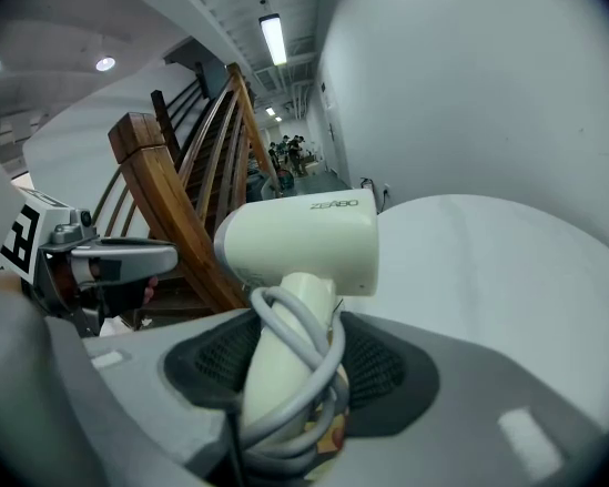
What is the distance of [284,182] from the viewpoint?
3.736 metres

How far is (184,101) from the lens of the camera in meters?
2.192

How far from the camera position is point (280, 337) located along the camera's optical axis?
0.237 ft

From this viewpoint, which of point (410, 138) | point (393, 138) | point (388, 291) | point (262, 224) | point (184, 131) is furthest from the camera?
point (184, 131)

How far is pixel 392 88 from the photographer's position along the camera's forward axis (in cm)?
72.5

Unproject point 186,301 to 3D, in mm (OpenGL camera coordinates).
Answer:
(-954, -490, -1174)

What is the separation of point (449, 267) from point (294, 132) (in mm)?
5160

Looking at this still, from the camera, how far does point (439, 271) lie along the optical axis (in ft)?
0.735

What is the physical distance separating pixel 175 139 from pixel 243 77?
62.53 inches

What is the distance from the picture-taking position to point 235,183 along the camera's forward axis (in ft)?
5.023

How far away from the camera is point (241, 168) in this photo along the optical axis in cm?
169.8

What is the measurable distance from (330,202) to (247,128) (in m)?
2.704

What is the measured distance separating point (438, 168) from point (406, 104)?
1.398ft

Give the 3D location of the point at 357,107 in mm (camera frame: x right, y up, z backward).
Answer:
(551, 1364, -1331)

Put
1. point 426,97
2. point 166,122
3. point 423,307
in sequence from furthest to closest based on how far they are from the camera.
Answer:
point 166,122 → point 426,97 → point 423,307

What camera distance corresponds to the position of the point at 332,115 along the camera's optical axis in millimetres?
2358

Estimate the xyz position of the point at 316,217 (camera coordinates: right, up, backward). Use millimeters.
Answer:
(7, 15, -97)

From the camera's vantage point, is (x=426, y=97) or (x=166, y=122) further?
(x=166, y=122)

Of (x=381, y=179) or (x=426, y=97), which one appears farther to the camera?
(x=381, y=179)

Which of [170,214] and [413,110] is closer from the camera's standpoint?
[170,214]

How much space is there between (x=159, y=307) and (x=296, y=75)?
452.5 centimetres

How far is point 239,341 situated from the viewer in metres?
0.074

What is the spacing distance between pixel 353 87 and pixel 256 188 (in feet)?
4.955
